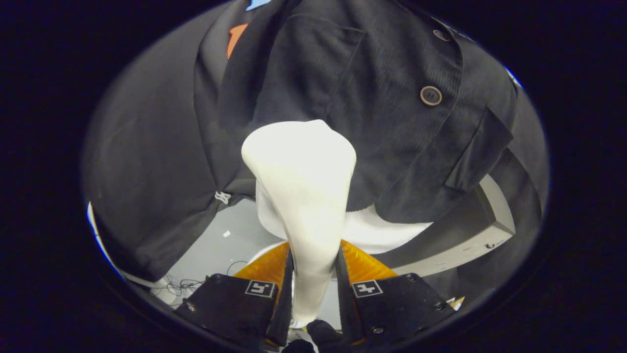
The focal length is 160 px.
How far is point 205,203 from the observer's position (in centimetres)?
99.5

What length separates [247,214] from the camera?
1080 millimetres

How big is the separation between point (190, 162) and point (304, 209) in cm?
95.5

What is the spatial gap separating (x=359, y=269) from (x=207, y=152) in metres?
1.030

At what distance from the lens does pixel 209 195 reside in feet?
3.262

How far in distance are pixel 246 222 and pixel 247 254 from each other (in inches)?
11.11

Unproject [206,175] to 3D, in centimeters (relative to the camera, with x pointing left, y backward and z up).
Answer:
(75.9, -87.7, 3.3)

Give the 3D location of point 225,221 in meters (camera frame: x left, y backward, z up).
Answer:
(0.701, -1.007, -0.368)

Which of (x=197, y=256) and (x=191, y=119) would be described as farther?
(x=197, y=256)

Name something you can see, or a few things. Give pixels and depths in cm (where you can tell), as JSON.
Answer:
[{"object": "grey floor", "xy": [220, 244], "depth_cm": 87.3}, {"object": "dark corduroy jacket", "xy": [381, 122]}, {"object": "white garment steamer", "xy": [303, 186]}, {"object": "flap pocket", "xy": [477, 152]}, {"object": "brown button", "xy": [430, 95]}, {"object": "dark cloth wall", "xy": [147, 147]}]

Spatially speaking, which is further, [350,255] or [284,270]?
[350,255]

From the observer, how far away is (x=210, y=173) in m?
0.903

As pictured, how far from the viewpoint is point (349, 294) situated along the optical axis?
0.060 metres

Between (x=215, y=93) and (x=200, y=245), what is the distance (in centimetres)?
116.3

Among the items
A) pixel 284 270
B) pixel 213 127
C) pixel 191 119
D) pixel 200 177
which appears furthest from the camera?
pixel 200 177

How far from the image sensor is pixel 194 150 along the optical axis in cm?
68.9

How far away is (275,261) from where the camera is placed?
98mm

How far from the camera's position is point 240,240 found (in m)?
0.921
